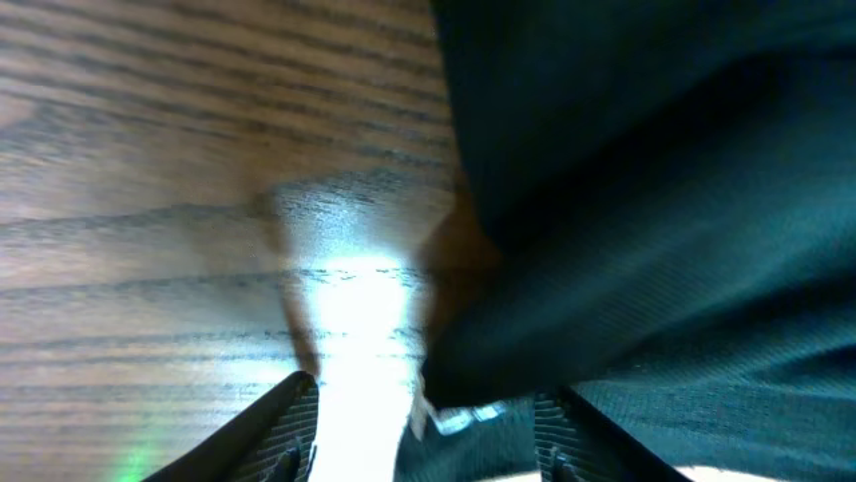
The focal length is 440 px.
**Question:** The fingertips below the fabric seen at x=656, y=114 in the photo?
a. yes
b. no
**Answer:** a

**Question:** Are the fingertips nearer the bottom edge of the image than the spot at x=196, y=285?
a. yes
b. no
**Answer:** a

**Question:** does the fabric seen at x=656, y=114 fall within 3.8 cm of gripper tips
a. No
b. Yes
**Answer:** a

